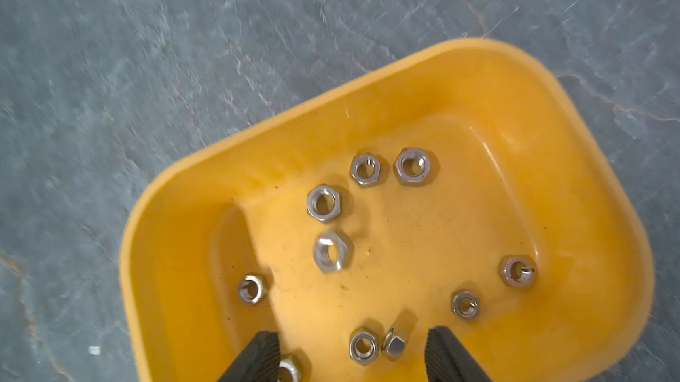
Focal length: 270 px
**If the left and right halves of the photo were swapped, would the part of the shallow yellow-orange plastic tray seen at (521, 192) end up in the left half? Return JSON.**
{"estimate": "yes"}

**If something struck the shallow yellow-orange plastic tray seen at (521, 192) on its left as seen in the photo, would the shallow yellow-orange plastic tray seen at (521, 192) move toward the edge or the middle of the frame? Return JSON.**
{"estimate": "the edge"}

